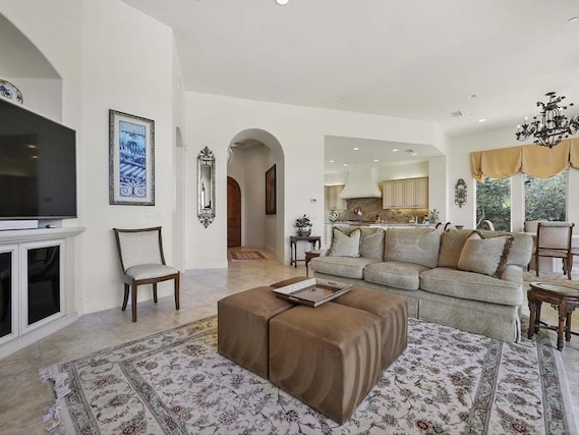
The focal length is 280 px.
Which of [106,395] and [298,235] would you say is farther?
[298,235]

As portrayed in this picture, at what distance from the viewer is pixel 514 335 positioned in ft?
7.78

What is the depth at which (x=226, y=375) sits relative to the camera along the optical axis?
182 cm

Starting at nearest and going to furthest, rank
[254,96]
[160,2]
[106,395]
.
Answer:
[106,395], [160,2], [254,96]

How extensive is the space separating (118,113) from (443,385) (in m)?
3.87

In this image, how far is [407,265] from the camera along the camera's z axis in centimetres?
324

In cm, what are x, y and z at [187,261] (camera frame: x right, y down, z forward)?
(-194, 83, 518)

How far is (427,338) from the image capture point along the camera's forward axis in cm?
243

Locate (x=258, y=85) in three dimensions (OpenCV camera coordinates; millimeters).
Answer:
(-560, -2391, 4972)

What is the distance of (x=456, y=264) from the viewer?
3077 millimetres

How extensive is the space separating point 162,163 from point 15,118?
58.4 inches

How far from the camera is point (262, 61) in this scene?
4.24m

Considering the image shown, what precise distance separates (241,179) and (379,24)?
6.04 metres

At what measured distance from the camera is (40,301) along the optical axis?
2350mm

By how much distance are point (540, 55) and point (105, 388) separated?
625cm

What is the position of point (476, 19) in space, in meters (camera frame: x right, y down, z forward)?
(2.19, -2.32, 3.34)

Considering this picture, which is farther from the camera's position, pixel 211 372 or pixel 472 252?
pixel 472 252

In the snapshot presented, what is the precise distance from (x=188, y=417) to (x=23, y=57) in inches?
129

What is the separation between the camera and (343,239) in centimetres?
389

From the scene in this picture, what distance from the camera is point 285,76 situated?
470 centimetres

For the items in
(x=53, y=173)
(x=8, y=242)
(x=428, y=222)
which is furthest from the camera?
(x=428, y=222)

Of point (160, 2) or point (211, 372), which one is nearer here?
point (211, 372)

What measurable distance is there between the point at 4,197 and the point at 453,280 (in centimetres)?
385
